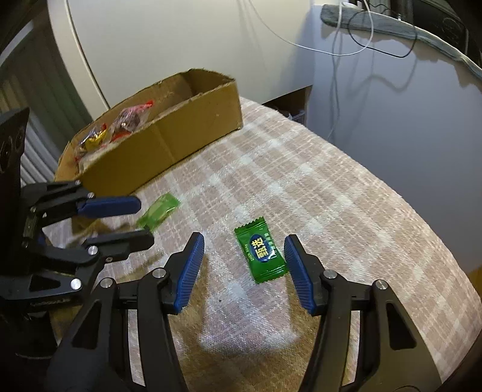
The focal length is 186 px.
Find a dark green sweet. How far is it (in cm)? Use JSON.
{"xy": [261, 253], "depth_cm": 12.6}
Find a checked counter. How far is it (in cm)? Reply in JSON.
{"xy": [346, 193], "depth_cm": 15.0}
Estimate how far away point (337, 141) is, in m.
0.64
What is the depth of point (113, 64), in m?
0.23
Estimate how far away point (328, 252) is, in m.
0.12
